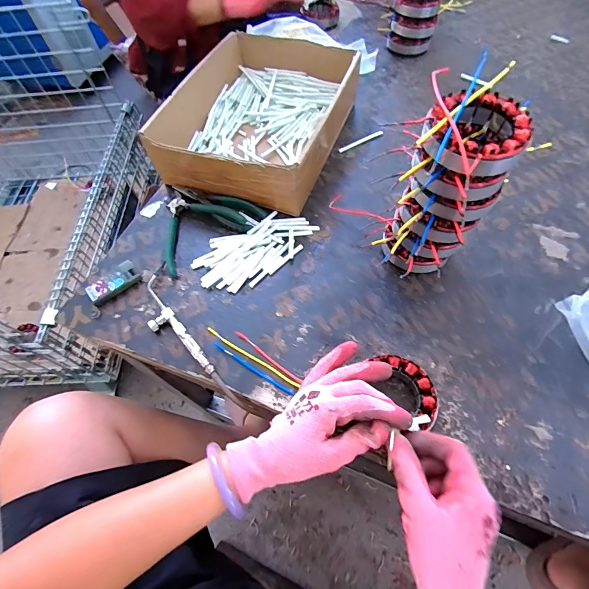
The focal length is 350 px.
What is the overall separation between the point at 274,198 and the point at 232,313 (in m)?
0.18

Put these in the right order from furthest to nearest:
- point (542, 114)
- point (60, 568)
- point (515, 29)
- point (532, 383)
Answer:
point (515, 29) > point (542, 114) > point (532, 383) > point (60, 568)

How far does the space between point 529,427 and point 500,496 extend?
0.08 metres

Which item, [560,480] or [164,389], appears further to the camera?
[164,389]

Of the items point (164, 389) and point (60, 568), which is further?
point (164, 389)

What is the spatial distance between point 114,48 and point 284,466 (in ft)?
3.83

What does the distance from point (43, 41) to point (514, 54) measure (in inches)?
49.44

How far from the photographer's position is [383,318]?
41.7 cm

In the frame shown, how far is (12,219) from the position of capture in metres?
1.16

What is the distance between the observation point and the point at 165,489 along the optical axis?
0.29 meters

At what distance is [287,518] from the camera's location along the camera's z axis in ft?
2.60

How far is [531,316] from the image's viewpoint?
0.41m

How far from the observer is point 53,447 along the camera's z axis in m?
0.38

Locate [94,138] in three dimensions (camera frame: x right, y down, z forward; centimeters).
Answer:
(-67.0, -52.1, 115.4)

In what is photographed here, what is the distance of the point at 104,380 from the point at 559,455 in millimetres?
911

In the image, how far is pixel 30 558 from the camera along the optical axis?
0.26 meters

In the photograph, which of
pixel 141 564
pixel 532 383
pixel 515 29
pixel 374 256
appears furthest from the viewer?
pixel 515 29

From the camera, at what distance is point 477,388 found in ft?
1.22

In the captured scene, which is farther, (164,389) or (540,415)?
(164,389)

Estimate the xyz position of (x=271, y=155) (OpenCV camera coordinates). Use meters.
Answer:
(-0.039, -0.229, 0.570)

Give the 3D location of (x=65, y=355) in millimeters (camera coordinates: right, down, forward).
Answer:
(-484, 128, 728)

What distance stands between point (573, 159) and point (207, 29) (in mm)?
784

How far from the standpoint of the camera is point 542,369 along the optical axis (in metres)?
0.38
